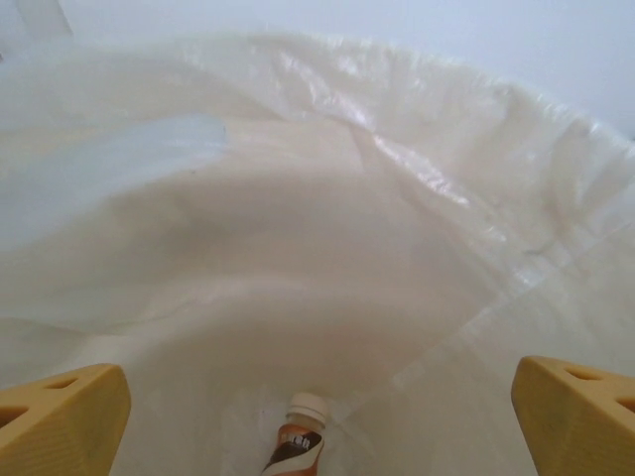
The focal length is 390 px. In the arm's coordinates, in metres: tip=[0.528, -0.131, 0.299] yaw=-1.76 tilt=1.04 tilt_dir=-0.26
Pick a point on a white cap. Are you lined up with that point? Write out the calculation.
White cap: at (312, 406)
Where the gripper would land if it went straight down: (274, 451)
Gap right in the picture ≈ 0.028 m
Gap up in the picture ≈ 0.032 m
Picture right, in the arm's axes = (cos(yaw), sin(yaw)) = (cos(-1.76), sin(-1.76)) = (-0.188, -0.982)
Picture up, in the arm's axes = (-sin(yaw), cos(yaw)) = (0.982, -0.188)
Move = gap right · picture right + gap up · picture up = 0.028 · (-0.188, -0.982) + 0.032 · (0.982, -0.188) = (0.026, -0.034) m
Target = tip + move = (0.528, -0.131) + (0.026, -0.034) = (0.554, -0.165) m
Length of the move = √(0.026² + (-0.034)²) = 0.043 m
Lined up (within 0.02 m)? 0.043 ≥ 0.02, so no
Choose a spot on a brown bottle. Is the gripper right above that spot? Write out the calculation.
Brown bottle: at (301, 441)
Where the gripper would land if it went straight down: (274, 451)
Gap right in the picture ≈ 0.020 m
Gap up in the picture ≈ 0.007 m
Picture right, in the arm's axes = (cos(yaw), sin(yaw)) = (cos(-1.76), sin(-1.76)) = (-0.188, -0.982)
Picture up, in the arm's axes = (-sin(yaw), cos(yaw)) = (0.982, -0.188)
Move = gap right · picture right + gap up · picture up = 0.020 · (-0.188, -0.982) + 0.007 · (0.982, -0.188) = (0.003, -0.021) m
Target = tip + move = (0.528, -0.131) + (0.003, -0.021) = (0.531, -0.152) m
Length of the move = √(0.003² + (-0.021)²) = 0.021 m
Lined up (within 0.02 m)? 0.021 ≥ 0.02, so no
